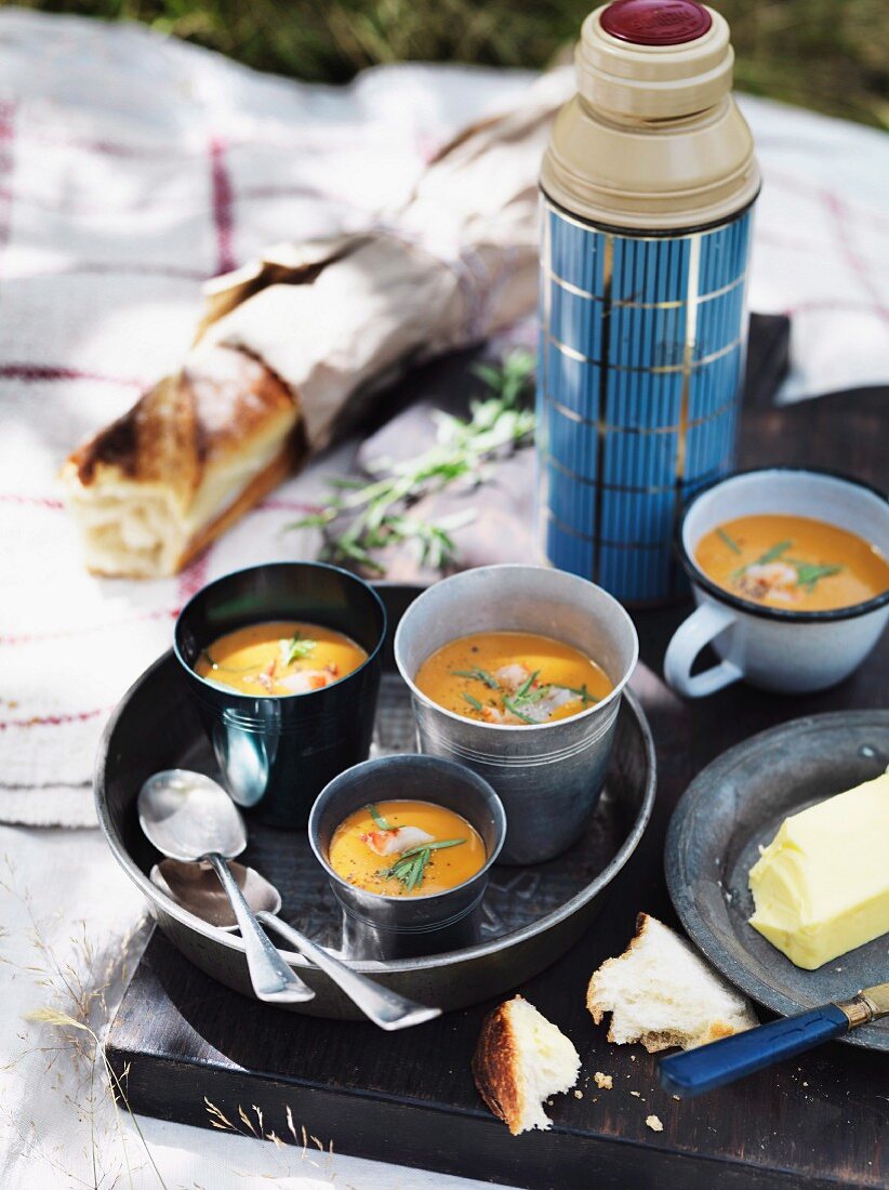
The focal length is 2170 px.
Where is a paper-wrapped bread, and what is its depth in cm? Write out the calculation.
Position in the image: (316, 346)
Endpoints: (87, 543), (569, 86)
Apparent size = sqrt((569 - 87)^2 + (543 - 86)^2) = 664 px
Real size: about 34.2 cm
Depth = focal length * real size / apparent size = 2170 * 34.2 / 664 = 111.8 cm
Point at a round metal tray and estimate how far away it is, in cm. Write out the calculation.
Position in the image: (305, 889)
Endpoints: (100, 804), (605, 889)
Apparent size = sqrt((605 - 100)^2 + (889 - 804)^2) = 512 px
Real size: about 20.9 cm
Depth = focal length * real size / apparent size = 2170 * 20.9 / 512 = 88.6 cm
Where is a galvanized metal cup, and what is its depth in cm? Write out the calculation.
Position in the image: (535, 751)
Endpoints: (500, 566), (557, 854)
Apparent size = sqrt((557 - 500)^2 + (854 - 566)^2) = 294 px
Real size: about 11.9 cm
Depth = focal length * real size / apparent size = 2170 * 11.9 / 294 = 87.8 cm
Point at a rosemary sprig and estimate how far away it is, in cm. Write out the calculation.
Position in the image: (428, 477)
Endpoints: (329, 560), (531, 372)
Apparent size = sqrt((531 - 329)^2 + (560 - 372)^2) = 276 px
Real size: about 13.7 cm
Depth = focal length * real size / apparent size = 2170 * 13.7 / 276 = 107.7 cm
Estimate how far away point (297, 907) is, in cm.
87.9
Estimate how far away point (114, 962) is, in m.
0.903
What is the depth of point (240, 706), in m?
0.865
